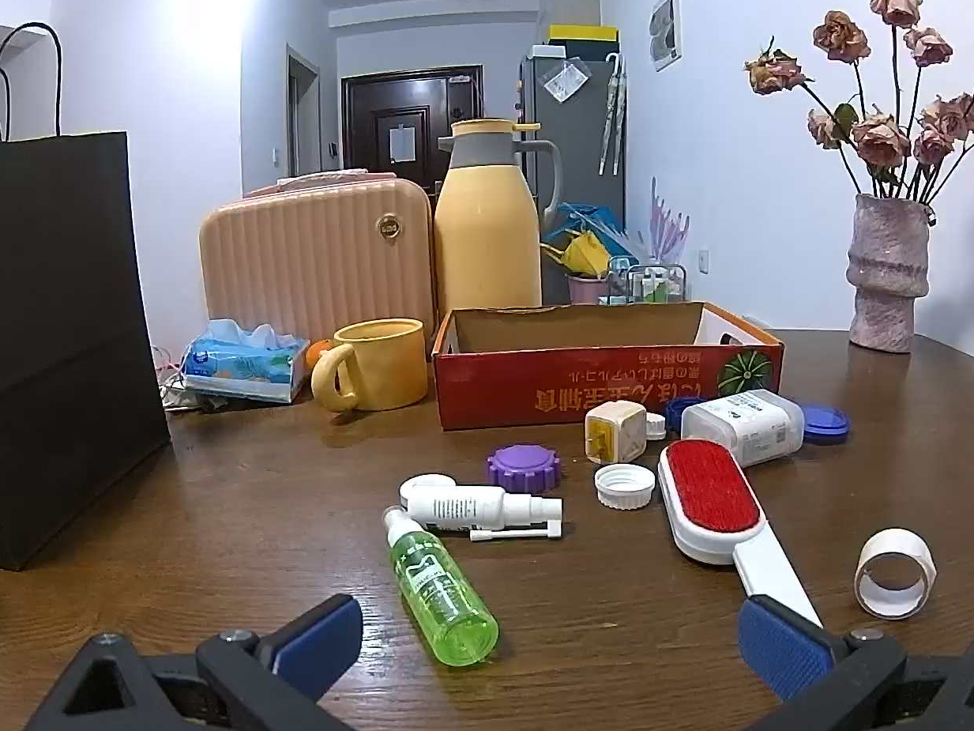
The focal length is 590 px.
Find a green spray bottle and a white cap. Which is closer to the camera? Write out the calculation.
Green spray bottle: pixel (460, 631), depth ~ 25.5 cm
White cap: pixel (398, 525), depth ~ 33.6 cm
Comparison: 25.5 < 33.6
Answer: green spray bottle
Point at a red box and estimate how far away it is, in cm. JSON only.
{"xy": [508, 367], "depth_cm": 50.6}
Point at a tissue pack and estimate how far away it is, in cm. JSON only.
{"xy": [258, 363], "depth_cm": 58.3}
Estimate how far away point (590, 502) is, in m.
0.41
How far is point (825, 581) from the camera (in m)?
0.31
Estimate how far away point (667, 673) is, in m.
0.26
